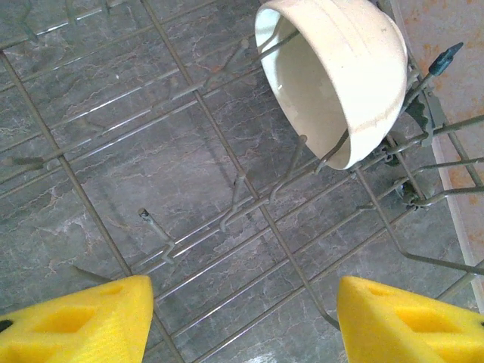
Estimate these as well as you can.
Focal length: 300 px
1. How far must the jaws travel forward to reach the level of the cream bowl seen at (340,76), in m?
0.077 m
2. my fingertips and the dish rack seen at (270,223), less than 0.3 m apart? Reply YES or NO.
YES
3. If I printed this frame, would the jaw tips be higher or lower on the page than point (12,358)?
higher
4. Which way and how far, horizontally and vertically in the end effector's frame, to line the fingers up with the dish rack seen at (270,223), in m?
right: 0.021 m; down: 0.068 m
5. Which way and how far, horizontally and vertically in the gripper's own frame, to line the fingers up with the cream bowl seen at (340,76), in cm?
right: 4.4 cm; up: 5.6 cm
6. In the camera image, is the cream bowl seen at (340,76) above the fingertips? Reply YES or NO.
YES
